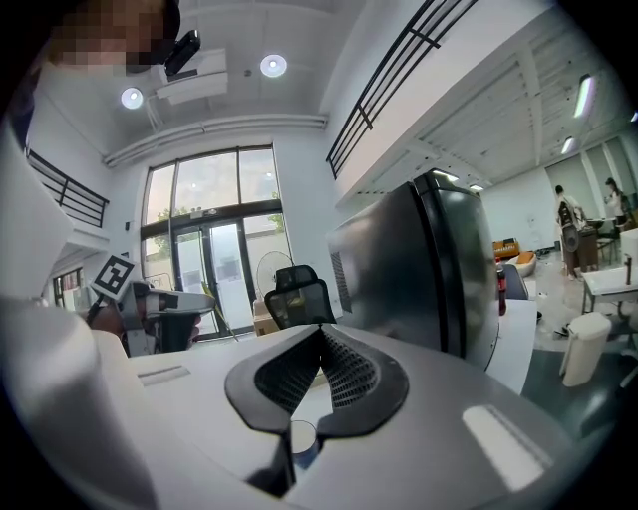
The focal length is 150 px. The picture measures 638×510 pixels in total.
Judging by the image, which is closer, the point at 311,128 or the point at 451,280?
the point at 451,280

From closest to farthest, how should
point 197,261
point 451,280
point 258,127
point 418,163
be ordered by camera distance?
point 451,280 → point 418,163 → point 197,261 → point 258,127

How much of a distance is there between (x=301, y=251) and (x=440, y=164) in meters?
3.343

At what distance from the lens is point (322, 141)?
3.466m

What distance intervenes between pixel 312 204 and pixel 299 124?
224.7cm

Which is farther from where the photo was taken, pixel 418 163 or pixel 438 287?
pixel 418 163

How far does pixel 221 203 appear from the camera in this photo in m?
2.880

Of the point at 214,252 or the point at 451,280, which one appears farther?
the point at 214,252

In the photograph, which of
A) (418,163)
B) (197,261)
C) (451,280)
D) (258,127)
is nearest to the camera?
(451,280)

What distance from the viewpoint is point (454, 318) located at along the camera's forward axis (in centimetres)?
17.1

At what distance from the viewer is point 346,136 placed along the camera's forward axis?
99.97 inches

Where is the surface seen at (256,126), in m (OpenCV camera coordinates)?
(-1.577, -3.059, 2.840)

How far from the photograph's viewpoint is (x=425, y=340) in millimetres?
215

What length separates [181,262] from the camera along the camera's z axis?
2.505 meters

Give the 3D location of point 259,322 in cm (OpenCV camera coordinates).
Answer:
(-92.8, 104.9, 203.4)

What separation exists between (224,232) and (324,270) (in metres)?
2.251

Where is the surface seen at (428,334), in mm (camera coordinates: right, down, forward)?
(184, 142, 209)

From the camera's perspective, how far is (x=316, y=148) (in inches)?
133.43

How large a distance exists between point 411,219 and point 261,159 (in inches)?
161.87

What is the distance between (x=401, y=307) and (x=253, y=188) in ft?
12.047

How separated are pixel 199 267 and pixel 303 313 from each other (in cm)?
285.5

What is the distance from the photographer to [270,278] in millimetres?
2186

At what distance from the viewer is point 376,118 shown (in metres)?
1.745
